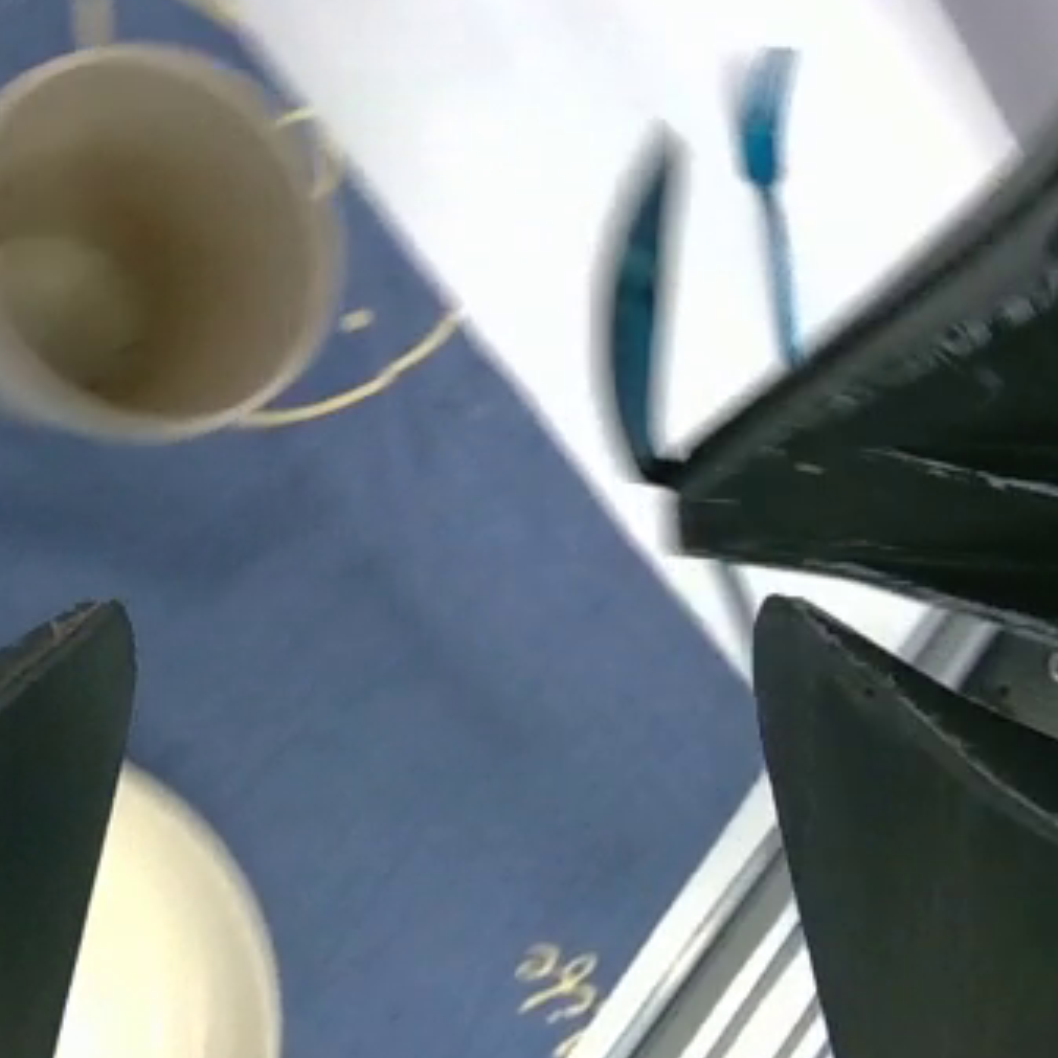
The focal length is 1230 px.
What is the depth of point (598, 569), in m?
0.477
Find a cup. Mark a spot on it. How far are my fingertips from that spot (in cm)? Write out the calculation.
Where the fingertips would meet: at (438, 631), depth ≈ 14.9 cm
Cup: at (139, 259), depth ≈ 37.4 cm
Forward = object depth - fingertip depth = 37.4 - 14.9 = 22.5 cm
Right of the fingertips ≈ -9.0 cm
Down from the fingertips ≈ -8.4 cm
Straight-line distance = sqrt(forward^2 + right^2 + down^2) = sqrt(22.5^2 + (-9.0)^2 + (-8.4)^2) = 25.6 cm
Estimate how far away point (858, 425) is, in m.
0.173
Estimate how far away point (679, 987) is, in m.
0.491
